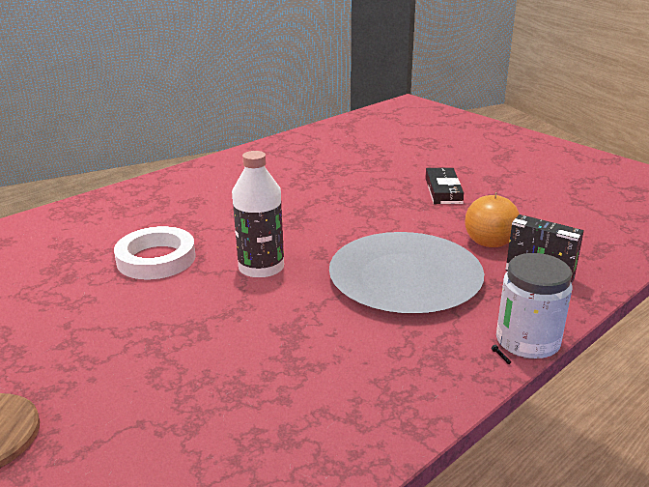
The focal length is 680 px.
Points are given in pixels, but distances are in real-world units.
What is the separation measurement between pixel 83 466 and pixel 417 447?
326mm

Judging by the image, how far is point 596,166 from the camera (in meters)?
1.297

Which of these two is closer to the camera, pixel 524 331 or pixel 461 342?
pixel 524 331

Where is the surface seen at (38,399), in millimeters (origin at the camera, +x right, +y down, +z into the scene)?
(-310, 169, 753)

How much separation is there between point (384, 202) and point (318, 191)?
123 millimetres

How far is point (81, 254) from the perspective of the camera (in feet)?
3.365

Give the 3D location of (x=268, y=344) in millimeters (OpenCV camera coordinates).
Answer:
(-68, 122, 831)

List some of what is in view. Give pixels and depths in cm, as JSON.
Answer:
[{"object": "jar", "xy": [534, 305], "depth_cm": 75.6}, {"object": "plate", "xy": [407, 272], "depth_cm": 96.2}, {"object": "bottle", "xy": [258, 218], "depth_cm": 91.8}]

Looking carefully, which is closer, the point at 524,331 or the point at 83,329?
the point at 524,331

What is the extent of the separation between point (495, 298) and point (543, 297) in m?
0.160

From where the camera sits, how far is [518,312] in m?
0.771

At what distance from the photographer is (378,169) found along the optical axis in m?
1.293

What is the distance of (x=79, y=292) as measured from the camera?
937mm

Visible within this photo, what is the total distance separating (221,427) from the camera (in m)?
0.711

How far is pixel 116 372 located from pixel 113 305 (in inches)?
5.52

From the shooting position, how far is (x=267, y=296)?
3.027 ft

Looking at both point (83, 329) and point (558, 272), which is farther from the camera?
point (83, 329)

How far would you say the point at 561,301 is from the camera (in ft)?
2.483
